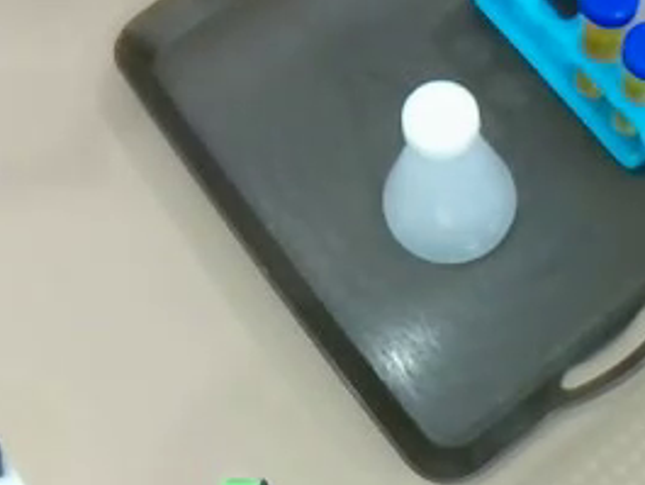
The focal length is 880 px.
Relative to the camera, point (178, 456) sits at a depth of 21.9 inches.
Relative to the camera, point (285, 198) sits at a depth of 23.0 inches.
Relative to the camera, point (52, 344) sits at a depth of 23.3 inches.
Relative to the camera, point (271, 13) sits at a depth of 24.8 inches.
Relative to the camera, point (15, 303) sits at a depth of 23.9 inches.
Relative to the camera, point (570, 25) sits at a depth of 20.7 inches.
